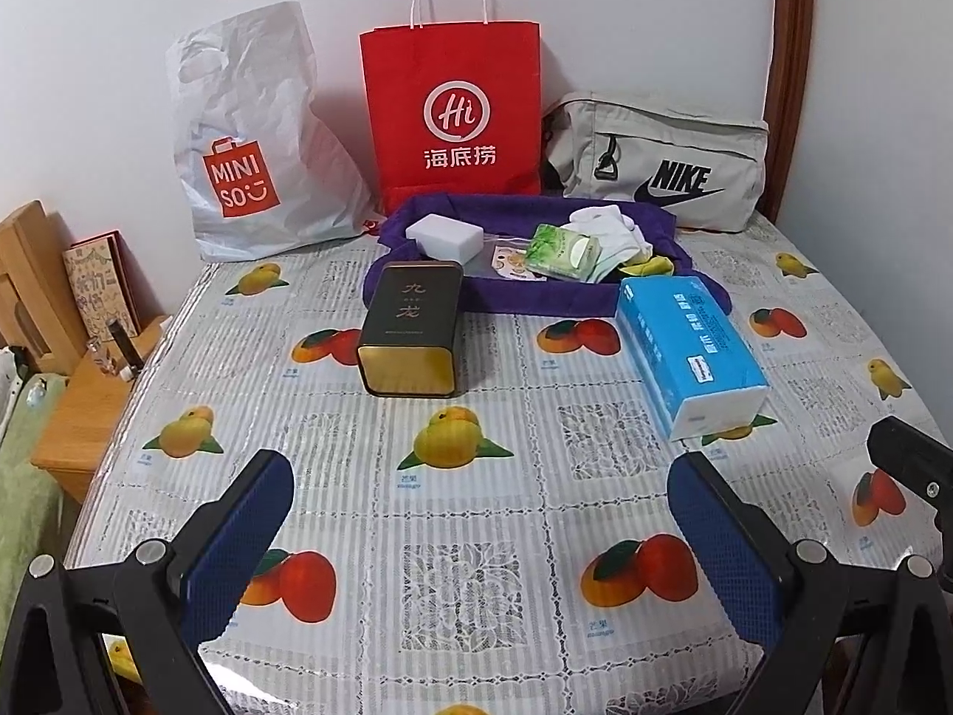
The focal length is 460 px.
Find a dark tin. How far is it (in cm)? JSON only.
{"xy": [411, 334], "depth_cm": 35.8}
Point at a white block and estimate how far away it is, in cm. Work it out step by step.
Position in the image: (446, 238)
Endpoints: (406, 228), (483, 250)
Size in the image = sqrt((483 - 406)^2 + (250 - 228)^2) = 80 px
Real size: about 9.5 cm
Distance from the camera = focal length * real size / size in the image = 460 * 9.5 / 80 = 54.6 cm
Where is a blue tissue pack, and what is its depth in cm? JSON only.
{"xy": [692, 360], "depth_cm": 33.3}
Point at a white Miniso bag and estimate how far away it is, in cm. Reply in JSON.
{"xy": [252, 145], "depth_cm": 44.3}
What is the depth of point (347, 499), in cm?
30.8
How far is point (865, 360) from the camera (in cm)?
39.5
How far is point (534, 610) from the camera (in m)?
0.246
